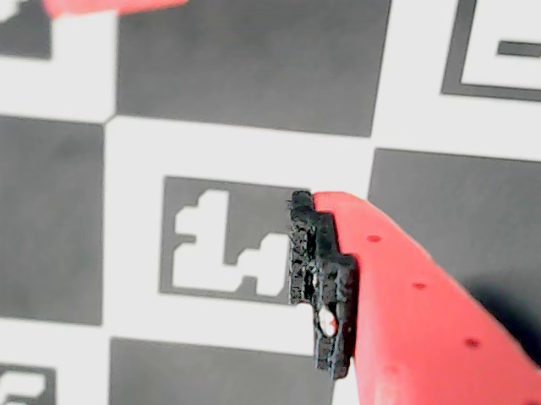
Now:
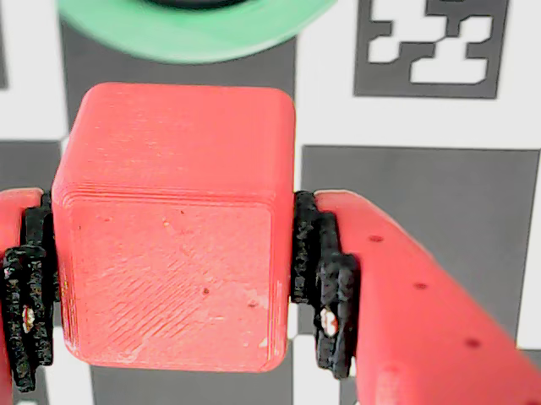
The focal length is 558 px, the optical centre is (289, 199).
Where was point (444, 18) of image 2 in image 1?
out of view
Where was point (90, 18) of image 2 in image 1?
out of view
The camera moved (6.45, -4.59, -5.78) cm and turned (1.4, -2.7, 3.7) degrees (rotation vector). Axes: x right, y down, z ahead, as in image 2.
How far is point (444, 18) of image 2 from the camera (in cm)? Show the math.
In image 1: out of view, so can't triangulate
Depth ≈ 12.9 cm
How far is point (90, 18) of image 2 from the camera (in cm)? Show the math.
In image 1: out of view, so can't triangulate
Depth ≈ 13.2 cm
